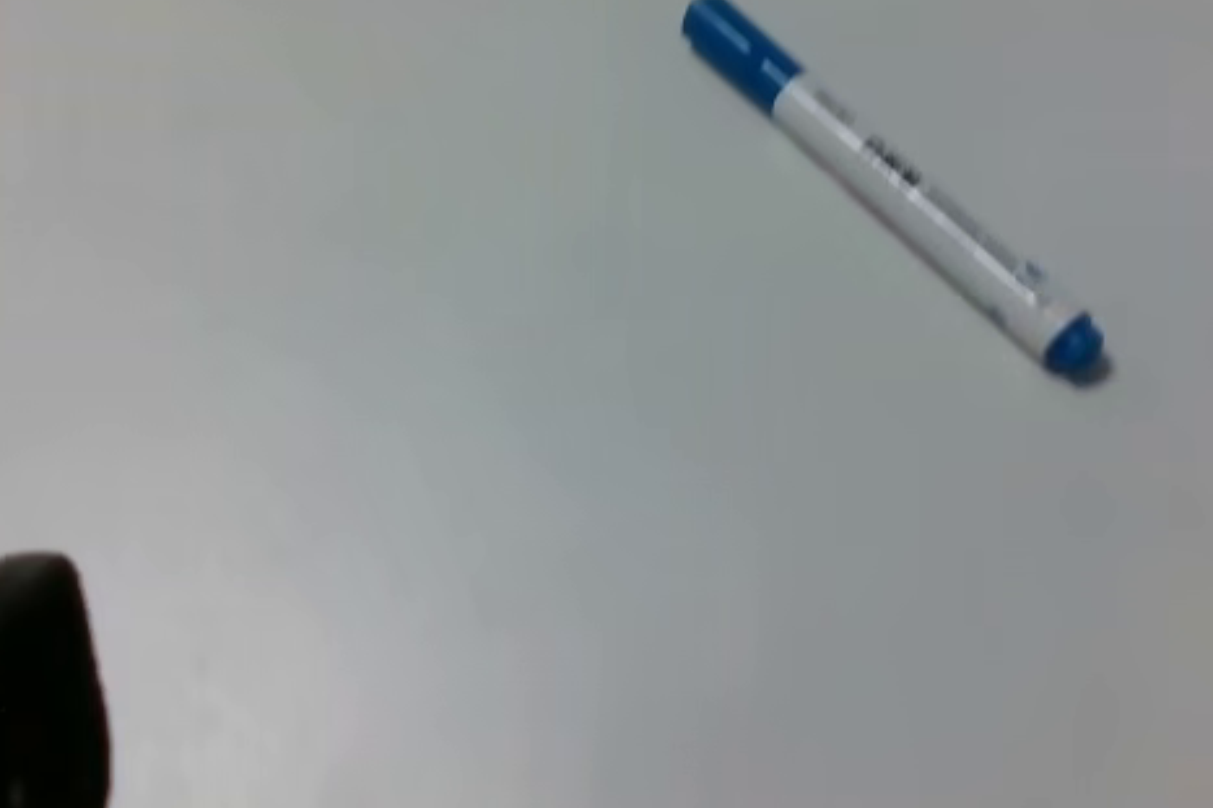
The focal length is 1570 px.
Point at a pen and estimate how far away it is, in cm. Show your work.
Position in the image: (977, 266)
Endpoints: (693, 1), (1095, 367)
Size in the image = sqrt((1095 - 693)^2 + (367 - 1)^2) = 544 px
Real size: about 13.9 cm
Depth = focal length * real size / size in the image = 1570 * 13.9 / 544 = 40.1 cm
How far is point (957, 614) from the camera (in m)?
0.342
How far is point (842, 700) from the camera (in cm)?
33.2
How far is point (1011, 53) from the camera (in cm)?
42.2
